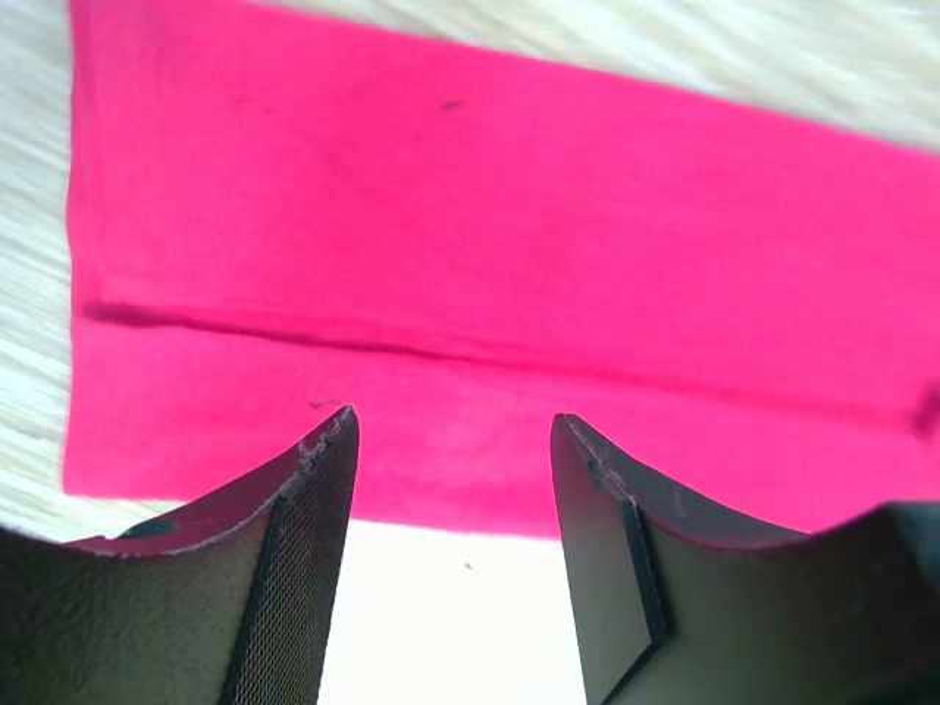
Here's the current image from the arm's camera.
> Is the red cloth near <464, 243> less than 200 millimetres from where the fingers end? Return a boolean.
true
